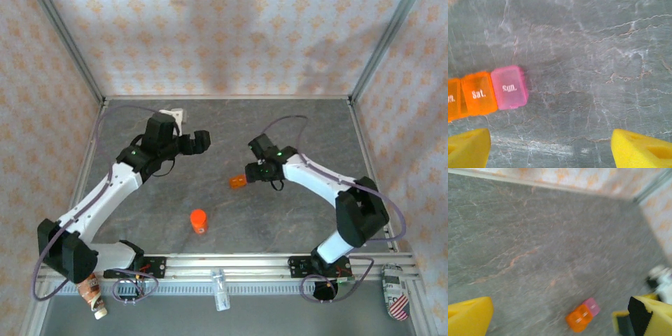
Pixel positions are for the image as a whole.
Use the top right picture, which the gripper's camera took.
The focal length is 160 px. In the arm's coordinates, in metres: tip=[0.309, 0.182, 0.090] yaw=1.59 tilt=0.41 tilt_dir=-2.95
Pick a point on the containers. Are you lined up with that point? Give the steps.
Containers: at (479, 95)
Going straight down, the gripper lands at: (556, 107)
Offset right in the picture ≈ -0.071 m
Offset up in the picture ≈ 0.016 m
Picture right, in the arm's axes = (cos(yaw), sin(yaw)) = (cos(1.59), sin(1.59)) = (-0.019, 1.000)
Picture up, in the arm's axes = (-sin(yaw), cos(yaw)) = (-1.000, -0.019)
Move = offset right × picture right + offset up × picture up = -0.071 × (-0.019, 1.000) + 0.016 × (-1.000, -0.019) = (-0.015, -0.071) m
New position = tip + move = (0.309, 0.182) + (-0.015, -0.071) = (0.294, 0.111) m
Distance to move = √((-0.015)² + (-0.071)²) = 0.073 m
Lined up (within 0.02 m)? 0.073 ≥ 0.02, so no
